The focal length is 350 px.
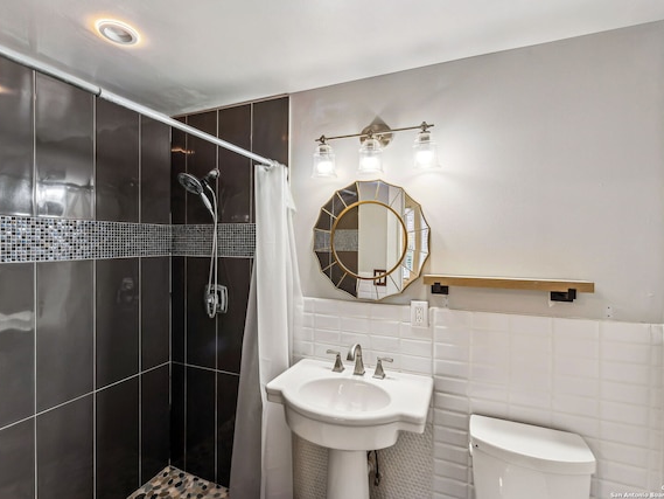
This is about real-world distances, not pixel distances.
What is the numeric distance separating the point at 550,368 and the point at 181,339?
2.01 meters

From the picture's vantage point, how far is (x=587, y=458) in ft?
3.97

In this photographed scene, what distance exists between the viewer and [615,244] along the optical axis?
134 centimetres

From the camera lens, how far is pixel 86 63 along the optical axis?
162cm

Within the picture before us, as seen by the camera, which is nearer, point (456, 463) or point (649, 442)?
point (649, 442)

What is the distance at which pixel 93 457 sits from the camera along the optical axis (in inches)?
71.2

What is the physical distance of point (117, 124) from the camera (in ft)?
6.23

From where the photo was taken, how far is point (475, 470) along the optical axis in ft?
4.43

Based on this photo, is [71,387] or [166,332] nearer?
[71,387]

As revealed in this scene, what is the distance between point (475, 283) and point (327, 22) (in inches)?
46.9

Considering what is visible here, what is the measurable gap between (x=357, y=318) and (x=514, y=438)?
0.81 meters

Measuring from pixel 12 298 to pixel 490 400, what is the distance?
6.88 ft

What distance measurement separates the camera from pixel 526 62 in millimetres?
1472

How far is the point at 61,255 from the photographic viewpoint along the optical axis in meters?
1.67

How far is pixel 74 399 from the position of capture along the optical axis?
172 centimetres

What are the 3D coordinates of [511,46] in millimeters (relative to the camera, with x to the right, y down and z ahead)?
(769, -869, 1471)

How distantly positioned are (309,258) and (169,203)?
1.04 m

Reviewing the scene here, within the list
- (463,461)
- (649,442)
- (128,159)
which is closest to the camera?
(649,442)

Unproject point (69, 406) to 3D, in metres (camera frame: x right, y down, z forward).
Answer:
(-1.27, 0.76, 1.70)

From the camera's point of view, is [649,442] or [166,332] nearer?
[649,442]

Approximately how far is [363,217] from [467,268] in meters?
0.55

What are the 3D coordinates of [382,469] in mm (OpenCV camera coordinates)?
(246, 1071, 1690)

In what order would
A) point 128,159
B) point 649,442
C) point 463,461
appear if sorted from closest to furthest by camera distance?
point 649,442
point 463,461
point 128,159
